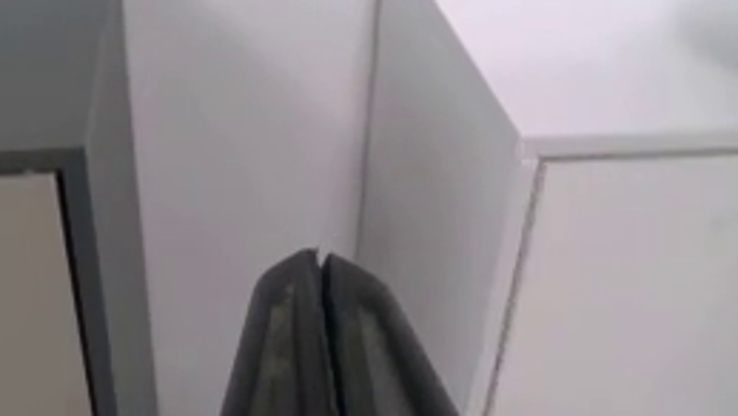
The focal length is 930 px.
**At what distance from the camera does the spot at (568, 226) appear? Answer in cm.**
roughly 44.6 cm

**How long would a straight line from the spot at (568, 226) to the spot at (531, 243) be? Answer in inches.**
roughly 0.7 in

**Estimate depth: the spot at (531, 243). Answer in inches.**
roughly 17.6 in

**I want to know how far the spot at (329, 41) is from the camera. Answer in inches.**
roughly 27.0 in

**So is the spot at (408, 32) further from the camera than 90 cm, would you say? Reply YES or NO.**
NO

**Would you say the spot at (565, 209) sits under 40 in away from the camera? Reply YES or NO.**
YES

